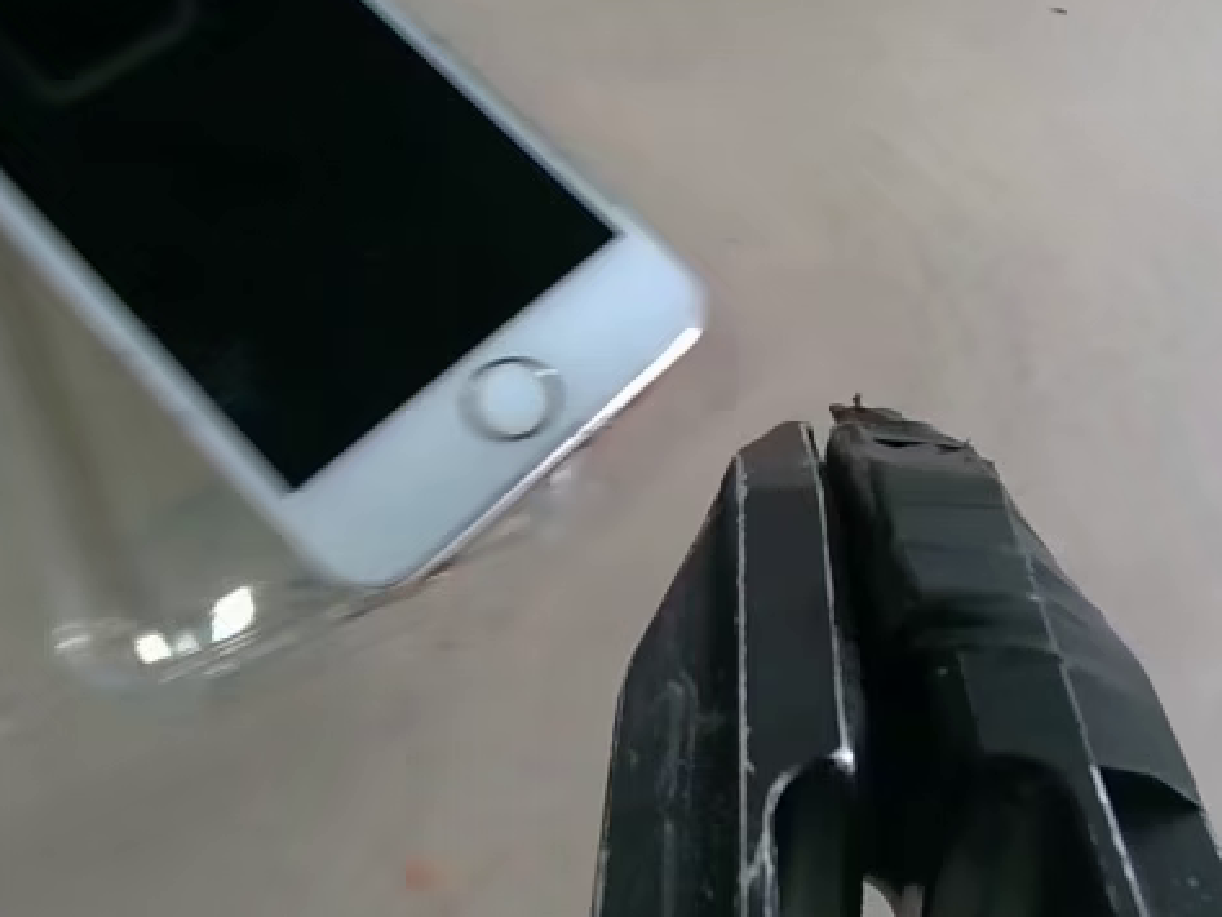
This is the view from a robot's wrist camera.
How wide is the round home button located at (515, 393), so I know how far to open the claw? 0.4 inches
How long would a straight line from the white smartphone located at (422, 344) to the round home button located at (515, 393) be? 0.5 inches
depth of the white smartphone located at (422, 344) 4.8 inches
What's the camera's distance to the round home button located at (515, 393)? 4.8 inches
